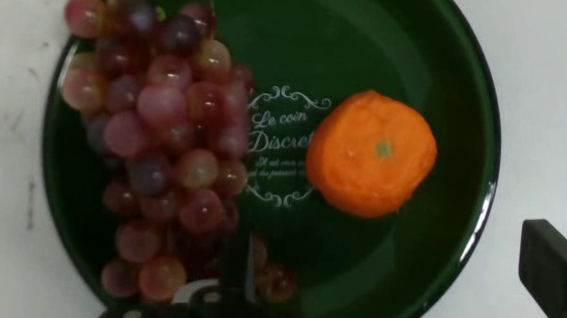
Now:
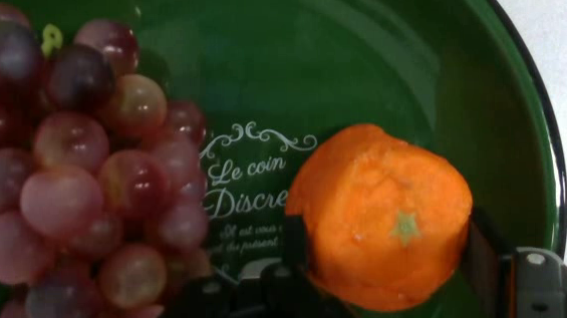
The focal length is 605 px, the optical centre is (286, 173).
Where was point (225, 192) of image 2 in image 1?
[262, 133]
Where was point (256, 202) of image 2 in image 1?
[283, 142]
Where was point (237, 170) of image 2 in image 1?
[272, 118]
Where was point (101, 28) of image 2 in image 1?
[194, 8]
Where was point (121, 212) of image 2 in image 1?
[195, 120]
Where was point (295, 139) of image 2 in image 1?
[316, 100]
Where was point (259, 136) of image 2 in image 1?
[290, 96]
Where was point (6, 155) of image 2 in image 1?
[127, 78]
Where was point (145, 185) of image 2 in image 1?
[212, 103]
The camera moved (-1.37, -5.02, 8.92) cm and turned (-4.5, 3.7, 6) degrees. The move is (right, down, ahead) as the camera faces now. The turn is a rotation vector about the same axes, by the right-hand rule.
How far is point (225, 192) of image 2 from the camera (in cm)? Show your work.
Match in image 1: (262, 133)
Lens distortion: small
Without the rotation = (262, 133) rotated by (4.5, -3.7, -6) degrees = (216, 90)
Parallax in y = 90 − 192 = -102 px
Pixels from centre = 90 − 173 = -83 px
Depth = (focal length × move down − pixels from centre × move ahead) / parallax = (605 × (-5.02) − (-83) × 8.92) / (-102) = (-3037.1 − (-740.36)) / (-102) = -2296.74 / (-102) = 22.5 cm
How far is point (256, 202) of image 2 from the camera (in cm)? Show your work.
Match in image 1: (283, 142)
Lens distortion: small
Without the rotation = (283, 142) rotated by (4.5, -3.7, -6) degrees = (238, 97)
Parallax in y = 97 − 202 = -105 px
Pixels from centre = 97 − 173 = -76 px
Depth = (focal length × move down − pixels from centre × move ahead) / parallax = (605 × (-5.02) − (-76) × 8.92) / (-105) = (-3037.1 − (-677.92)) / (-105) = -2359.18 / (-105) = 22.5 cm
